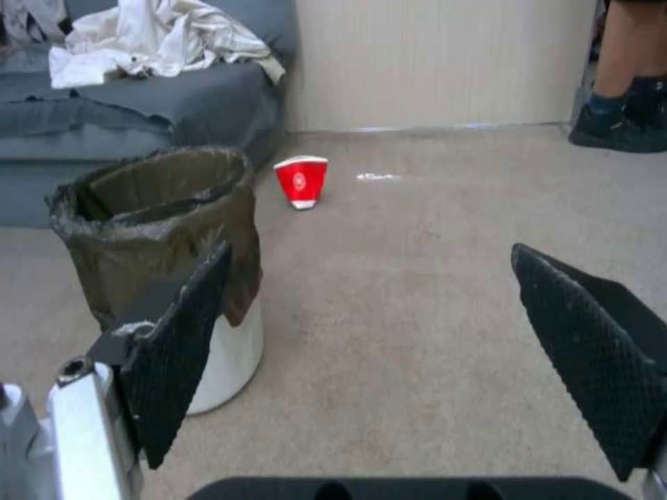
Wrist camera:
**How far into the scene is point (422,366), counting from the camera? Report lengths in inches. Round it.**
21 inches

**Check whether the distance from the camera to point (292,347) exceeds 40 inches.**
No

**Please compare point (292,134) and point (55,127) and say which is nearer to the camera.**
Point (55,127)

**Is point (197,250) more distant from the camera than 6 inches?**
Yes

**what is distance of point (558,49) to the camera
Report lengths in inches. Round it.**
48 inches

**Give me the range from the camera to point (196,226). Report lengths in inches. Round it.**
15 inches

